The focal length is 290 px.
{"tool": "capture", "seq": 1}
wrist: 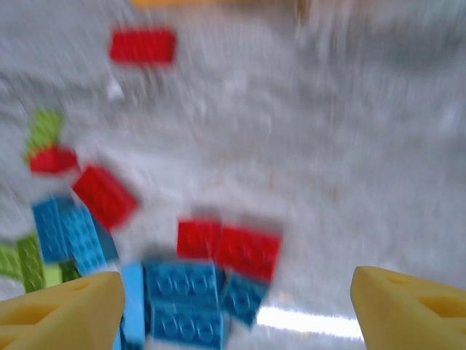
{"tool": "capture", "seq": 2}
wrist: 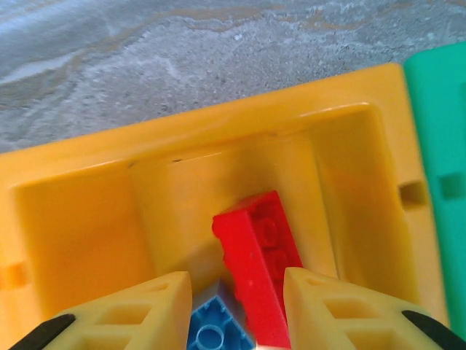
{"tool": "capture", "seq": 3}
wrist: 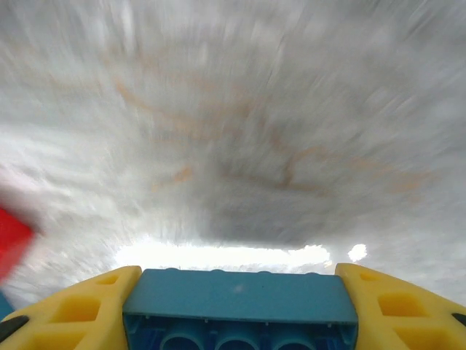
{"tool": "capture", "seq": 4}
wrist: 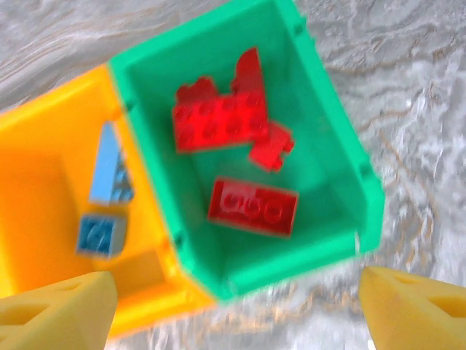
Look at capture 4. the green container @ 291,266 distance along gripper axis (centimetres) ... 8
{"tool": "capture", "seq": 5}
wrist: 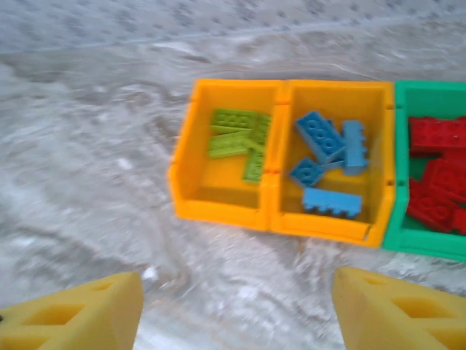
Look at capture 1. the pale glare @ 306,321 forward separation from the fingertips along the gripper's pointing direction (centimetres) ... 9
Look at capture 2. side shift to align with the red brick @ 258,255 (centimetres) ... 1 right
